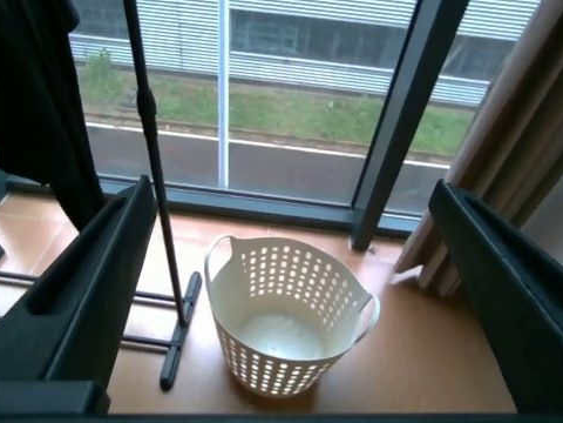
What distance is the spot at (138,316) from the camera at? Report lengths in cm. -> roughly 117.8 centimeters
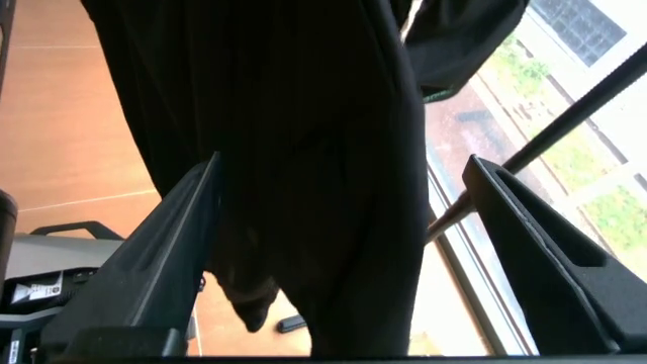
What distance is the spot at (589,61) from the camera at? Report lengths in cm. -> roughly 80.9 centimeters
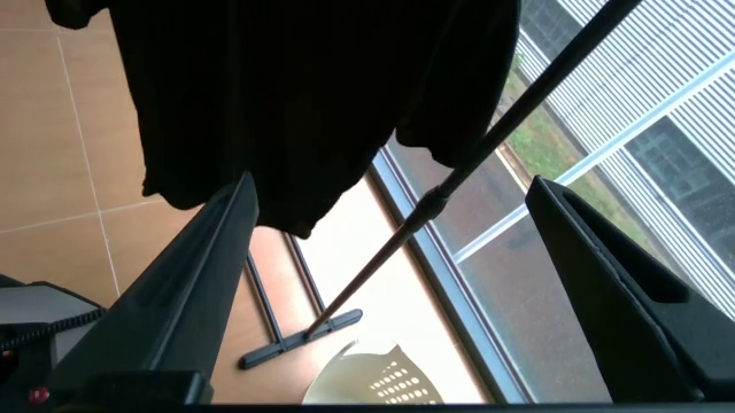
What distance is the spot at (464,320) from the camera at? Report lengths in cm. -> roughly 126.3 centimeters
